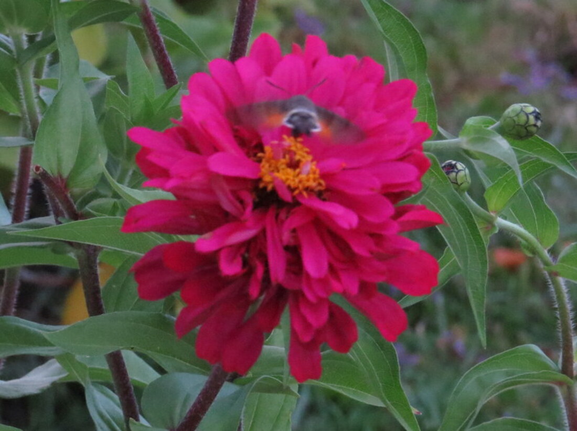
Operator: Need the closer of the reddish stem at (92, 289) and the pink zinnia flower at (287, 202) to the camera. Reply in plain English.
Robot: Going with the pink zinnia flower.
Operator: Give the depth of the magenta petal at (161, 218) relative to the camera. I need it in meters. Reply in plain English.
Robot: Depth: 0.372m.
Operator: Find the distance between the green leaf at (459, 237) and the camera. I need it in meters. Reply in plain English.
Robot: The depth is 0.423m.
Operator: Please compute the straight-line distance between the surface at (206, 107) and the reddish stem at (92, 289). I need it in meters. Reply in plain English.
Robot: 0.127m or so.
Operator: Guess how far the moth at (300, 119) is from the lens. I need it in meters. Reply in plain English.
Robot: I'd estimate 0.371m.
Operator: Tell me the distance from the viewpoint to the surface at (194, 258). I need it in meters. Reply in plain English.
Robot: I'd say 0.373m.
